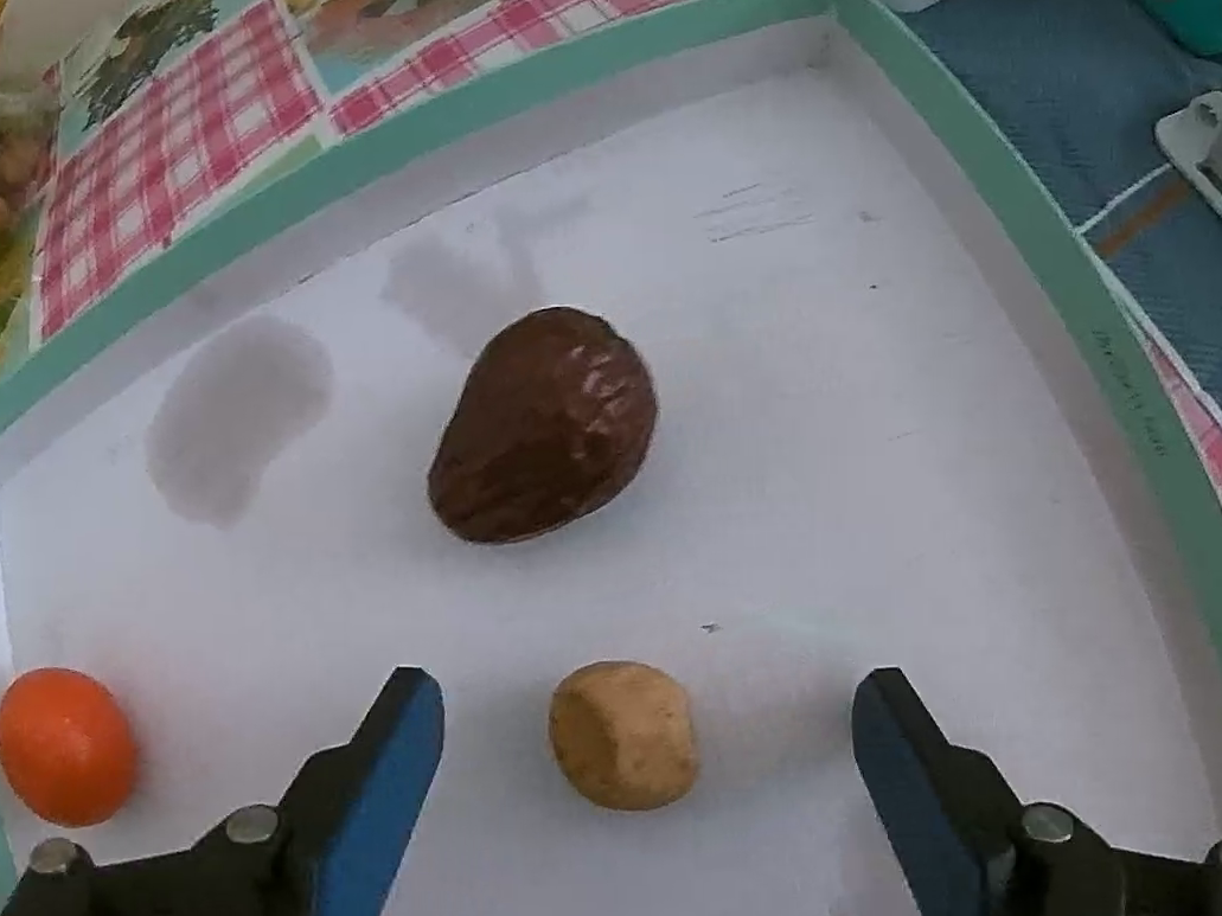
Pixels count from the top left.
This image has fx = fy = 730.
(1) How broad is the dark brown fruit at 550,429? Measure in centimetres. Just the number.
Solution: 3.3
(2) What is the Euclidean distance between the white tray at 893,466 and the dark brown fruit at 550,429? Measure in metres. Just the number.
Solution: 0.066
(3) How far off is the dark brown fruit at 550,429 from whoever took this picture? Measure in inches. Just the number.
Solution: 4.6
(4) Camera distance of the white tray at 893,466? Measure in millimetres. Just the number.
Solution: 135
